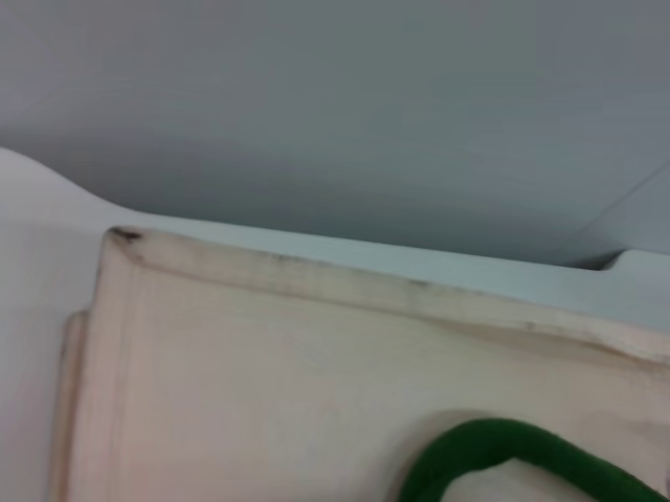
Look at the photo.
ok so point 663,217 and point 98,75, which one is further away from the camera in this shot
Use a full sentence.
Checking point 663,217 against point 98,75, the farther from the camera turns out to be point 663,217.
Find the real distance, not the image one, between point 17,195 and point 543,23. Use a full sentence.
A string stretched from point 17,195 to point 543,23 would measure 8.5 inches.
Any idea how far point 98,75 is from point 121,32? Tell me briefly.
The distance from point 98,75 to point 121,32 is 1.0 inches.
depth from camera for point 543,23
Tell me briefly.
Looking through the camera, point 543,23 is about 9.6 inches away.
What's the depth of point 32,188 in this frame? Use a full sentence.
In this image, the depth of point 32,188 is roughly 10.4 inches.
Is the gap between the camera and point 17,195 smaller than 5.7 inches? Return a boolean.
False
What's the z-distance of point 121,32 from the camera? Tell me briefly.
The image puts point 121,32 at a depth of 9.3 inches.
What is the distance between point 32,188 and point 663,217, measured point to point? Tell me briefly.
As the crow flies, point 32,188 to point 663,217 is 12.6 inches.
